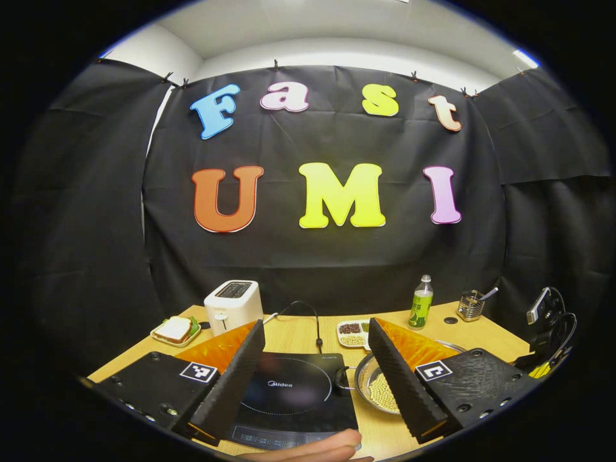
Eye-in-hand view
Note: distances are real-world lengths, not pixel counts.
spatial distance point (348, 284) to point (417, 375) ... 748 mm
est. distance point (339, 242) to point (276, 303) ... 386 mm
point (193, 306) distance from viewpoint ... 700 mm
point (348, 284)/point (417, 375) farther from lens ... Point (348, 284)
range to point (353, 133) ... 788 mm
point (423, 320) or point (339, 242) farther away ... Point (339, 242)
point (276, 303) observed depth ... 787 mm
